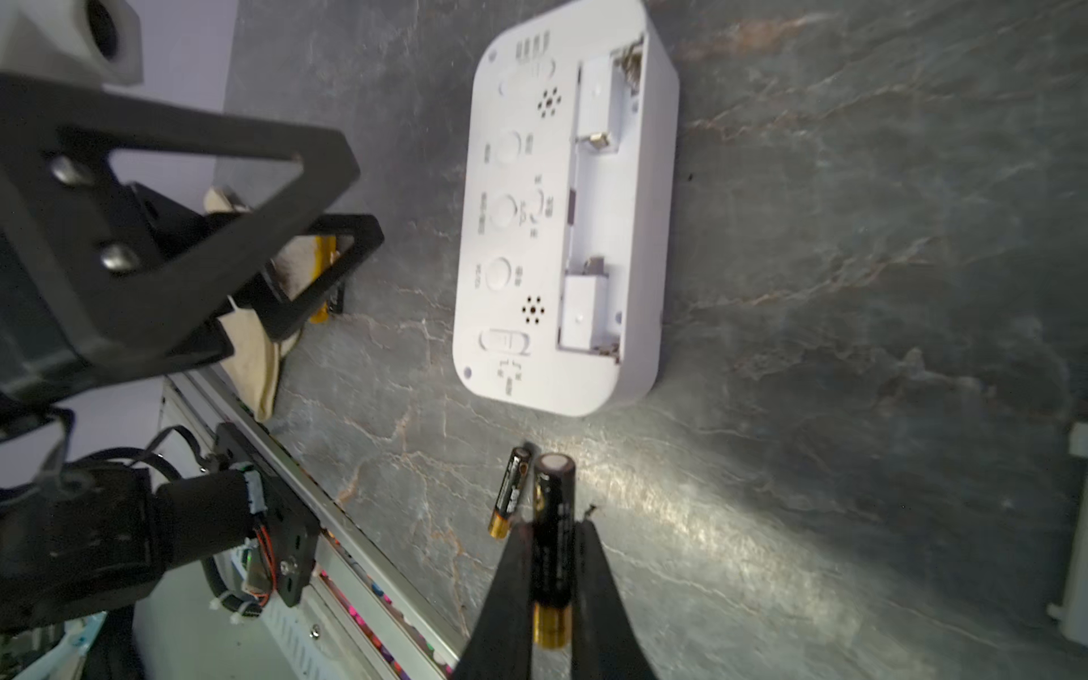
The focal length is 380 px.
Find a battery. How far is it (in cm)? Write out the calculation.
Pixel: (519, 461)
Edge pixels: (496, 538), (524, 448)
Size in the image = sqrt((524 - 496)^2 + (538 - 448)^2) = 94 px
True size: about 4.6 cm
Distance from the camera = focal length * true size / size in the image = 380 * 4.6 / 94 = 18.6 cm
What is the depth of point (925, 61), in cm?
11.9
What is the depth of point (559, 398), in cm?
13.2
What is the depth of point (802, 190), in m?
0.135
